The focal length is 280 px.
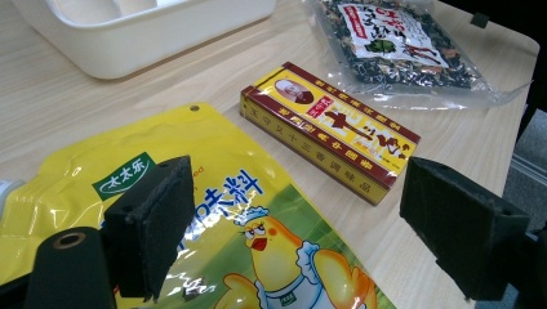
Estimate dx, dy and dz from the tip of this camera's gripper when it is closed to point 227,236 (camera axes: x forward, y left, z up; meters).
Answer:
(0.022, 0.032, -0.032)

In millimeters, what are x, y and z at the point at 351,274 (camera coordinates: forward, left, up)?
(134, -38, -58)

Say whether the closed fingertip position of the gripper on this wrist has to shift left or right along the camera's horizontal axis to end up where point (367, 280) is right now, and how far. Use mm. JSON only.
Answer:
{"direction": "right", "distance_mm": 36}

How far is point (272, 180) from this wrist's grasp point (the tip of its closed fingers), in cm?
5.4

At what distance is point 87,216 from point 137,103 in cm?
10.2

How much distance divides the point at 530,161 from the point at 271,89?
4.887 feet

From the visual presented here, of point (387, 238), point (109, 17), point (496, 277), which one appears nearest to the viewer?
point (496, 277)

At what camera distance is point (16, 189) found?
0.14 meters

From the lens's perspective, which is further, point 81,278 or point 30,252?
point 30,252

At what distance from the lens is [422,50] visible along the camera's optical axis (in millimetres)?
297

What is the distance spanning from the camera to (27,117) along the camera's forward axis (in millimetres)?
190

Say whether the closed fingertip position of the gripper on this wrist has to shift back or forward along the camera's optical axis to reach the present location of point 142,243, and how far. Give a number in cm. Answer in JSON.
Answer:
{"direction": "back", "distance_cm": 5.1}

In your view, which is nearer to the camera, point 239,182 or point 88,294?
point 88,294

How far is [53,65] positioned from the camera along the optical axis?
0.23m

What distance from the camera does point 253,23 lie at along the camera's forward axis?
31.1cm

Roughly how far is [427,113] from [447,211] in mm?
207

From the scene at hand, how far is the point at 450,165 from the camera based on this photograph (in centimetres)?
21.9

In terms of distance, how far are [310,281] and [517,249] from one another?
0.08m

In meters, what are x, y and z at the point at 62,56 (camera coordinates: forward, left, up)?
(0.233, 0.177, 0.083)

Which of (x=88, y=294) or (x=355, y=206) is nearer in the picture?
(x=88, y=294)

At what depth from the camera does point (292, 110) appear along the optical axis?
197 millimetres

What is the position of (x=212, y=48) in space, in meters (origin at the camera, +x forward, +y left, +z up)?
(0.271, 0.060, 0.104)

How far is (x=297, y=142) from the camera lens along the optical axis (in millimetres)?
195

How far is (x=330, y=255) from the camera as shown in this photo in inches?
5.46

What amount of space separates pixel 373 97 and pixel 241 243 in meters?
0.17

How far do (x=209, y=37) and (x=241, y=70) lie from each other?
0.05 metres

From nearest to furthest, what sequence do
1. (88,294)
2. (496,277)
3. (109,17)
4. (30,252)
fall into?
(88,294) → (496,277) → (30,252) → (109,17)
